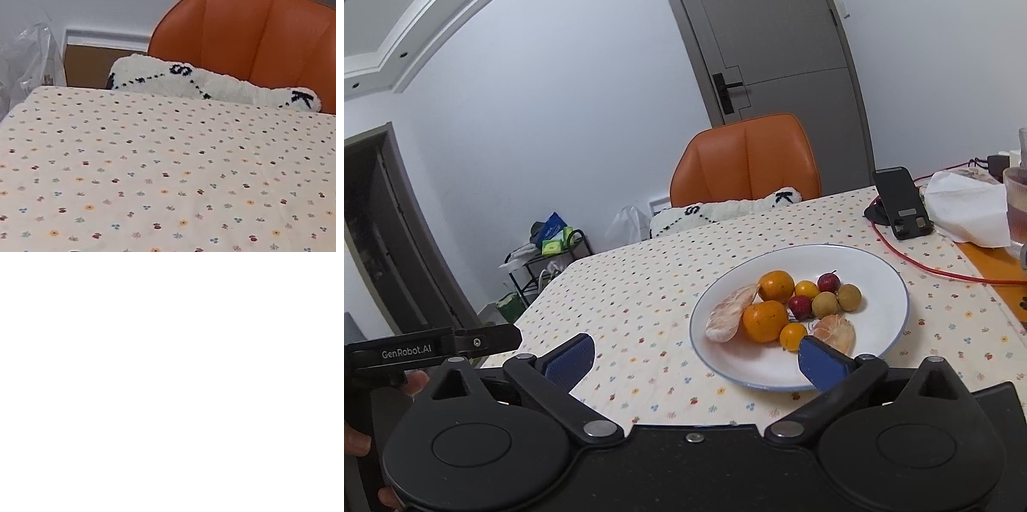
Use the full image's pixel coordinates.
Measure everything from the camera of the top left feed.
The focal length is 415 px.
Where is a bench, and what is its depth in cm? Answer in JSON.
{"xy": [178, 186], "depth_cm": 42.5}
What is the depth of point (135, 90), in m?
0.86
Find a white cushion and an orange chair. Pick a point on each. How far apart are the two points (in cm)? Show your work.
White cushion: pixel (216, 83), depth ≈ 89.0 cm
Orange chair: pixel (252, 36), depth ≈ 96.4 cm
Offset in the image plane ≈ 15.5 cm
Depth offset = 96.4 - 89.0 = 7.4 cm
Total distance = √(offset in the image plane² + depth offset²) = √(15.5² + 7.4²) = 17.2 cm
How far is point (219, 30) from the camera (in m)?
0.95
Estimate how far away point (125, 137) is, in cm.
49.3
